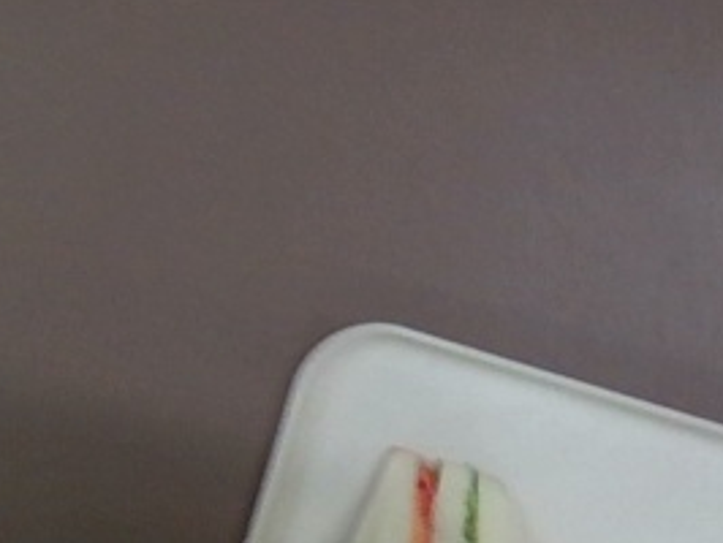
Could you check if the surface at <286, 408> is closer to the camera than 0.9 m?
Yes.

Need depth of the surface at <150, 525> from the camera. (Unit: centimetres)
The z-distance from the camera to the surface at <150, 525> is 42 cm.

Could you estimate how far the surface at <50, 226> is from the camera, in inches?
In this image, the depth of the surface at <50, 226> is roughly 17 in.

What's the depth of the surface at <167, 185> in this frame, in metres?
From where the picture was taken, the surface at <167, 185> is about 0.43 m away.

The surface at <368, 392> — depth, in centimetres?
The estimated depth of the surface at <368, 392> from the camera is 41 cm.

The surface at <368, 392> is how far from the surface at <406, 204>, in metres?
The 3D distance between the surface at <406, 204> and the surface at <368, 392> comes to 0.08 m.

